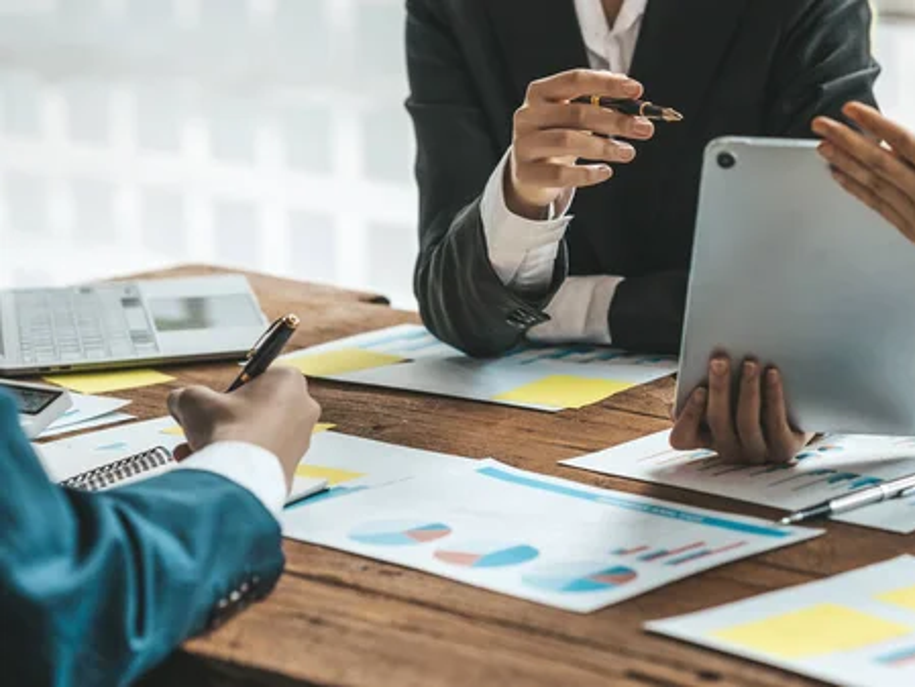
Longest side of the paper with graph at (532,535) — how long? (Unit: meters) roughly 0.31 m
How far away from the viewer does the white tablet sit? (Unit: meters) roughly 1.55 m
